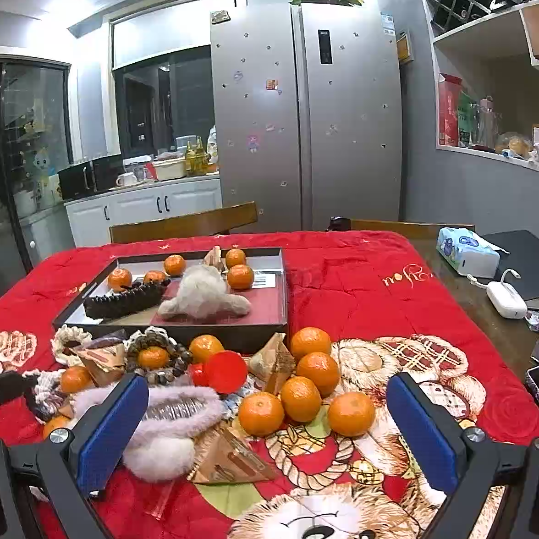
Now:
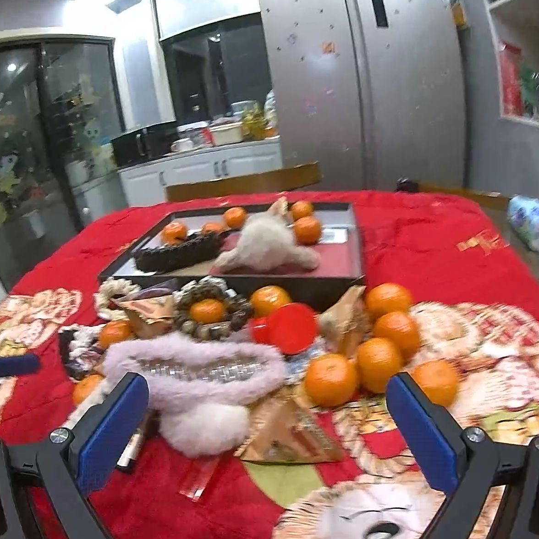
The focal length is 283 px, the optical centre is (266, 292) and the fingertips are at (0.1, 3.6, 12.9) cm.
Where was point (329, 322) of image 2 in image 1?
[258, 364]
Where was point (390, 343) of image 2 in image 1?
[309, 380]
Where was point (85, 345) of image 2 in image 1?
[48, 389]
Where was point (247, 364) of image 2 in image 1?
[189, 404]
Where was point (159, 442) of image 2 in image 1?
[123, 473]
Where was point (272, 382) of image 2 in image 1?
[211, 418]
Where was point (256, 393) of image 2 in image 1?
[198, 428]
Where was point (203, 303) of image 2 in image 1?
[149, 350]
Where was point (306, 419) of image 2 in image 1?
[241, 446]
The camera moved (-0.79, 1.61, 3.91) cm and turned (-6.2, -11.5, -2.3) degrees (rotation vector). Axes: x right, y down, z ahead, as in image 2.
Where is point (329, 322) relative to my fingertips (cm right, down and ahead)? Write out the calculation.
Same point in image 1: (258, 364)
Lens distortion: too large to triangulate
Depth by eye ≈ 22.2 cm
Right of the camera = (x - centre x) · depth / focal length = (329 - 266) · 22.2 / 283 = 4.9 cm
Down from the camera = (y - centre y) · depth / focal length = (322 - 292) · 22.2 / 283 = 2.4 cm
From the fingertips = (right, down, depth) - fingertips = (4.9, 2.4, 22.2) - (0.1, 3.6, 12.9) = (4.8, -1.2, 9.3) cm
Between the fingers? no
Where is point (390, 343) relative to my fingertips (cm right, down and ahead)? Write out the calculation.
Same point in image 1: (309, 380)
Lens distortion: too large to triangulate
Depth by eye ≈ 18.5 cm
Right of the camera ≈ 8.8 cm
Down from the camera ≈ 3.6 cm
From the fingertips = (right, down, depth) - fingertips = (8.8, 3.6, 18.5) - (0.1, 3.6, 12.9) = (8.7, 0.0, 5.6) cm
Between the fingers? no
